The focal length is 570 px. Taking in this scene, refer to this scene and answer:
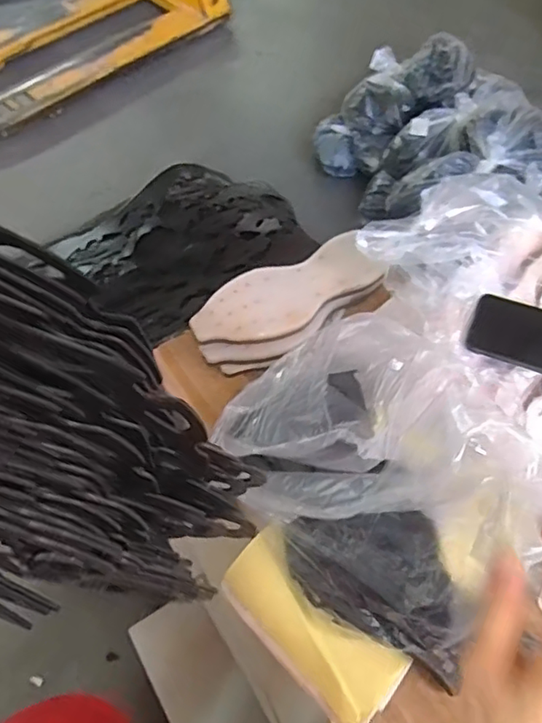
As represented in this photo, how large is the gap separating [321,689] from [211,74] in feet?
7.111

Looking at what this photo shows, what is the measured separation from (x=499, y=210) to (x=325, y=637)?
0.520 m

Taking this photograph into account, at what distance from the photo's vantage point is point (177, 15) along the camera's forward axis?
223.5 cm

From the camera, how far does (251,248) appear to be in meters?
1.321

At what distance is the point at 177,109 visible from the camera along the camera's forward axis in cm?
213.8

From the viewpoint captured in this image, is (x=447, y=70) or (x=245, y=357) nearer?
(x=245, y=357)

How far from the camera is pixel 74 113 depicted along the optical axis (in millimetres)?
2052

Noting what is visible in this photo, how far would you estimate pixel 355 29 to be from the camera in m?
2.205

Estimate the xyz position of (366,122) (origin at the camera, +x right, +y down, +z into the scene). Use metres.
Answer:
(0.298, -0.742, 1.774)

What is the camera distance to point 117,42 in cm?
214.0

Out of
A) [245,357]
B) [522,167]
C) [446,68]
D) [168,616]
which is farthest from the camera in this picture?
[446,68]

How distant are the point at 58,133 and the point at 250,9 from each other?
3.020 ft

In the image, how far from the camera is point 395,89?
1.766 metres

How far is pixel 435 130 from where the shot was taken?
5.423ft

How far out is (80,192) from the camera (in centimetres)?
167.5

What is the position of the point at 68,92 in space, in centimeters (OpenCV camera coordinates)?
(-71.3, -94.7, 201.3)

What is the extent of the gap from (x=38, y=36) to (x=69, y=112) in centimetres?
33.7

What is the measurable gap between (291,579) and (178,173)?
1.086 meters

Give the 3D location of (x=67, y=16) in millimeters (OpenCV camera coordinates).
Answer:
(-775, -1313, 2173)

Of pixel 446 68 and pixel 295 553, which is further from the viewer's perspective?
pixel 446 68

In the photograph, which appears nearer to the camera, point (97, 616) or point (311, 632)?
point (311, 632)

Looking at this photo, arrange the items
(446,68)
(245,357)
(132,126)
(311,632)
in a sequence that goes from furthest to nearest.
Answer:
(132,126) → (446,68) → (245,357) → (311,632)

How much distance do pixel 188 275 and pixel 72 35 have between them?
1467mm
